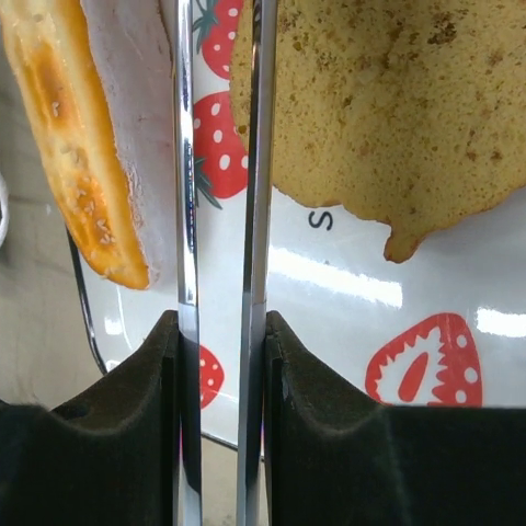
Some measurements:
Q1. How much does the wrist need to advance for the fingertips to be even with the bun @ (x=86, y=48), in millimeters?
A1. 108 millimeters

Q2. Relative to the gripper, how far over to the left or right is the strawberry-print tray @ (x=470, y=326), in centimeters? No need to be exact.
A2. right: 9 centimeters

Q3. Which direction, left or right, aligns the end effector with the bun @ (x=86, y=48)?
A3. left

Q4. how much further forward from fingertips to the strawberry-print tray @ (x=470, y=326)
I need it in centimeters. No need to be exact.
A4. 1 centimeter

